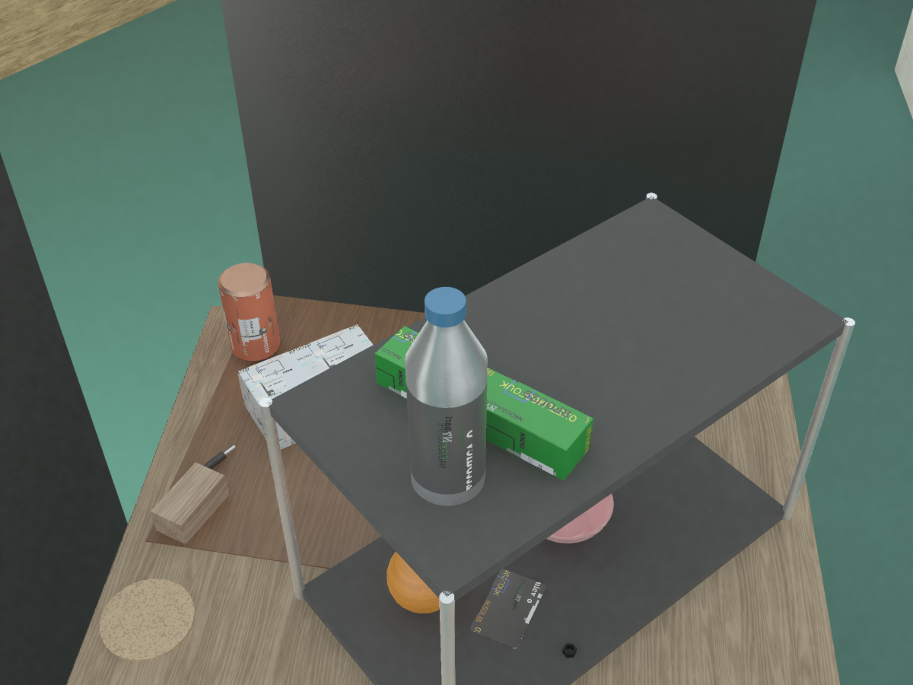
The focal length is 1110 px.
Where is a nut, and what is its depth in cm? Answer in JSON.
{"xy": [571, 647], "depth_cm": 114.9}
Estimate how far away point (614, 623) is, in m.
1.17
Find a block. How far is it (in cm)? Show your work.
Pixel: (190, 503)
Opposite edges: (163, 533), (216, 472)
Apparent size = √((216 - 163)² + (533 - 472)²) = 81 px
Real size ≈ 9.0 cm
Distance from the camera = focal length × real size / apparent size = 1110 × 9.0 / 81 = 123.3 cm
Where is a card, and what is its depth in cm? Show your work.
Pixel: (508, 608)
Opposite edges: (486, 597), (530, 618)
Apparent size = √((530 - 486)² + (618 - 597)²) = 49 px
Real size ≈ 5.2 cm
Distance from the camera = focal length × real size / apparent size = 1110 × 5.2 / 49 = 117.8 cm
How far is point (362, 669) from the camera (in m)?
1.15
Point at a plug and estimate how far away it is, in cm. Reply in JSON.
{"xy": [218, 458], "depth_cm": 134.5}
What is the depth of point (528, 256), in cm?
181.7
